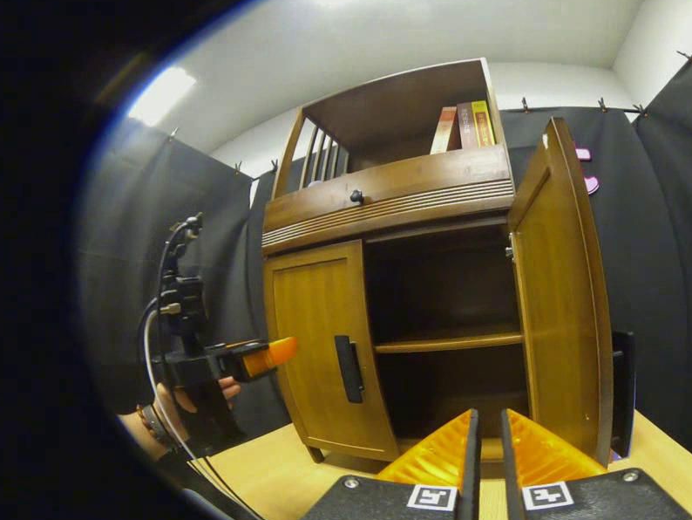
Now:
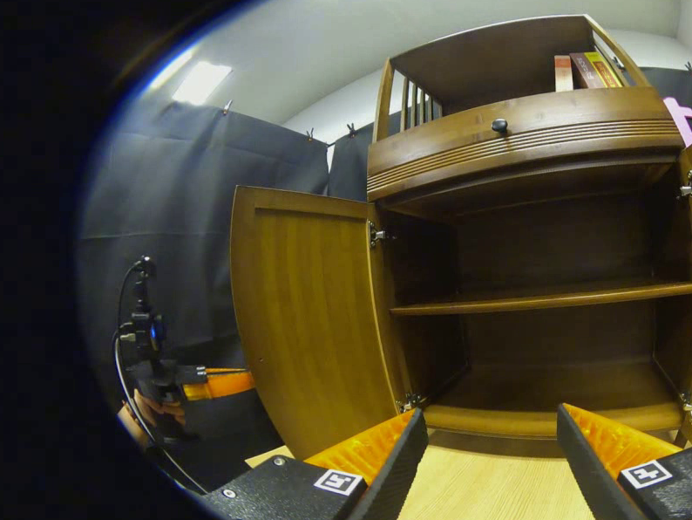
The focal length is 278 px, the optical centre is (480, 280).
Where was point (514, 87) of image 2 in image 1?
[413, 135]
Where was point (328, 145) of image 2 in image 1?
[252, 179]
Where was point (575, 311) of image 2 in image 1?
[451, 350]
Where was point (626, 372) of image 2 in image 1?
[500, 405]
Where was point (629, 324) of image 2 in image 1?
[503, 361]
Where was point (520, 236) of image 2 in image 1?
[401, 281]
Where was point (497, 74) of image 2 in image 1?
[396, 125]
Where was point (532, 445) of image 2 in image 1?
hidden
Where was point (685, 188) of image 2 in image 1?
[508, 249]
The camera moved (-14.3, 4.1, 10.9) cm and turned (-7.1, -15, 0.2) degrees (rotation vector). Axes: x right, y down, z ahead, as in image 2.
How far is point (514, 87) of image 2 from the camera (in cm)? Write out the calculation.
Match in image 1: (413, 135)
Lens distortion: too large to triangulate
Depth ≈ 74.0 cm
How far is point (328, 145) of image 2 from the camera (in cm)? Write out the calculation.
Match in image 1: (252, 179)
Lens distortion: too large to triangulate
Depth ≈ 117.2 cm
